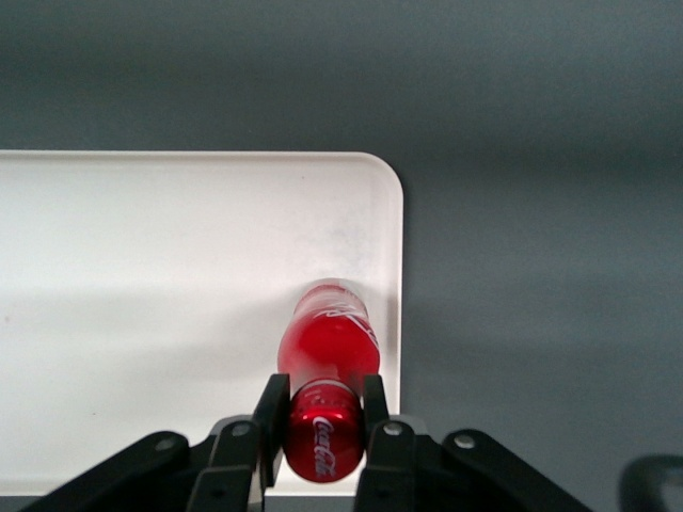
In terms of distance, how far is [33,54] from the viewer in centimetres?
30.5

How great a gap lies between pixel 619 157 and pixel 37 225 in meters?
0.454

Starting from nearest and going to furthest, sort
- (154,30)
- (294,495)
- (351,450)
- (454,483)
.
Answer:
(454,483) → (351,450) → (154,30) → (294,495)

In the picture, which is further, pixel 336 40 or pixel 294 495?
pixel 294 495

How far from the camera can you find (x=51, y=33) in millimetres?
305

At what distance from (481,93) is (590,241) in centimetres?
14.5

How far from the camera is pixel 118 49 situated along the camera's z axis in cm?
30.6

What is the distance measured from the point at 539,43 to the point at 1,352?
48.1cm

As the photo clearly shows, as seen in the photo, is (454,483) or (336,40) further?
(336,40)

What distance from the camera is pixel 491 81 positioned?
31.3cm

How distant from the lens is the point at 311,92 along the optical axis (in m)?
0.311

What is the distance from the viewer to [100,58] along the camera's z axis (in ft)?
1.006

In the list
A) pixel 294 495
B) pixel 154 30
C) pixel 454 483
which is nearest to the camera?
pixel 454 483

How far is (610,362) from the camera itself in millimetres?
330

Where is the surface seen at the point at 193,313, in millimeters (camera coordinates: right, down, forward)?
(-119, 44, 320)

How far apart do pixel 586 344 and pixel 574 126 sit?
0.567ft

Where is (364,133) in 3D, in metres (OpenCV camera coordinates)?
(0.014, -0.094, 0.314)

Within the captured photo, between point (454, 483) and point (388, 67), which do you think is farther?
point (388, 67)

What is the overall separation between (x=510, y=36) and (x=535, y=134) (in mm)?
77

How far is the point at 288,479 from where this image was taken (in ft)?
1.073

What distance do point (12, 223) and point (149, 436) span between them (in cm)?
30.3

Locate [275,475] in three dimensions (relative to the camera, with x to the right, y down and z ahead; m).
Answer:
(-0.022, 0.068, 0.127)

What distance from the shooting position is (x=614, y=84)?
31.5 centimetres
